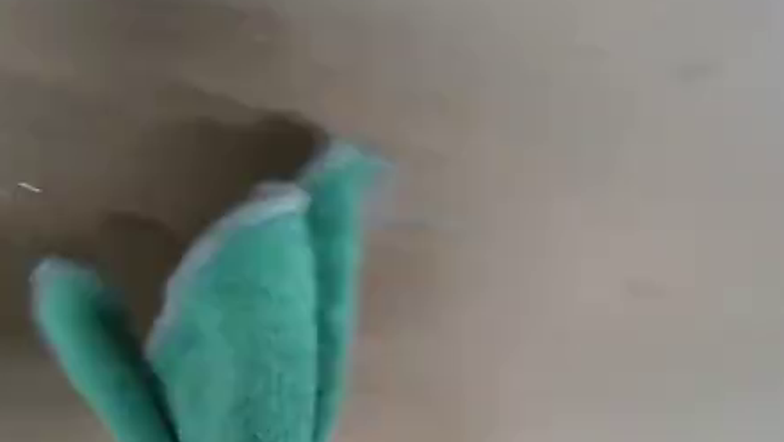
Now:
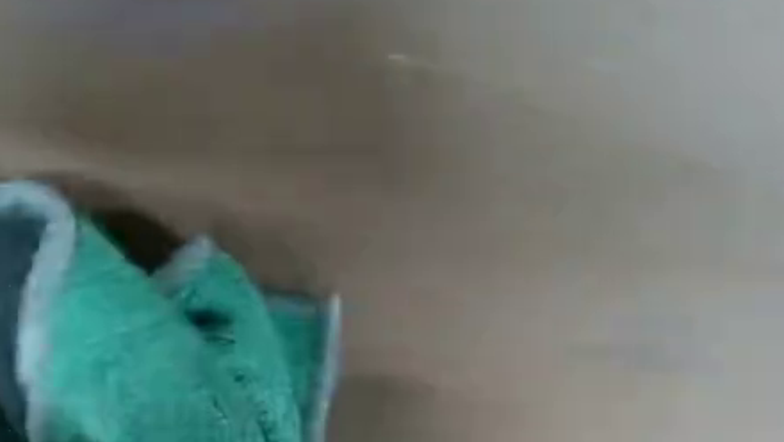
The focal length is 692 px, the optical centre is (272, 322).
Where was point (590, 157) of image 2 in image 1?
[363, 96]
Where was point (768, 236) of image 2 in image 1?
[477, 145]
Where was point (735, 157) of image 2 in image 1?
[449, 96]
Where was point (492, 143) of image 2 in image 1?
[303, 87]
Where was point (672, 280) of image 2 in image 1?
[424, 174]
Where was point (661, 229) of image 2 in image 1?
[413, 141]
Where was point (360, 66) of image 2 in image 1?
[220, 40]
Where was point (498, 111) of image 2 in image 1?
[304, 67]
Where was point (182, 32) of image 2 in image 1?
[111, 18]
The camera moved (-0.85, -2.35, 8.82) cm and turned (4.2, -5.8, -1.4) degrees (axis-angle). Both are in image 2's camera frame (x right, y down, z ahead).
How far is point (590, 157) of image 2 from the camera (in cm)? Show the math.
In image 1: (363, 96)
Lens distortion: small
Corrected for the turn = (363, 96) rotated by (-4.2, 5.8, 1.4) degrees = (438, 150)
Parallax in x = 438 - 590 = -152 px
Pixels from centre = 438 - 272 = 166 px
Depth = (focal length * move right - pixels from centre * move ahead) / parallax = (692 * (-0.85) - 166 * 8.82) / (-152) = (-588.2 - 1464.12) / (-152) = -2052.32 / (-152) = 13.5 cm
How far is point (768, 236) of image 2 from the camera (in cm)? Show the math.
In image 1: (477, 145)
Lens distortion: small
Corrected for the turn = (477, 145) rotated by (-4.2, 5.8, 1.4) degrees = (556, 199)
Parallax in x = 556 - 768 = -212 px
Pixels from centre = 556 - 272 = 284 px
Depth = (focal length * move right - pixels from centre * move ahead) / parallax = (692 * (-0.85) - 284 * 8.82) / (-212) = (-588.2 - 2504.88) / (-212) = -3093.08 / (-212) = 14.6 cm
